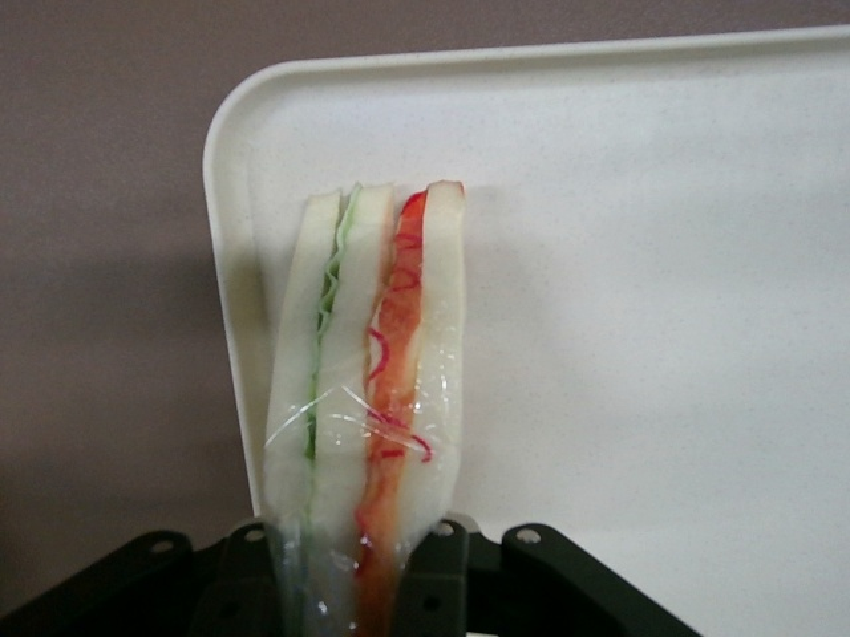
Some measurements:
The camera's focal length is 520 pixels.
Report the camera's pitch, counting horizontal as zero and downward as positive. 77°
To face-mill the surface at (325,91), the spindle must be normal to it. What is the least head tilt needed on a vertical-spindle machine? 3°
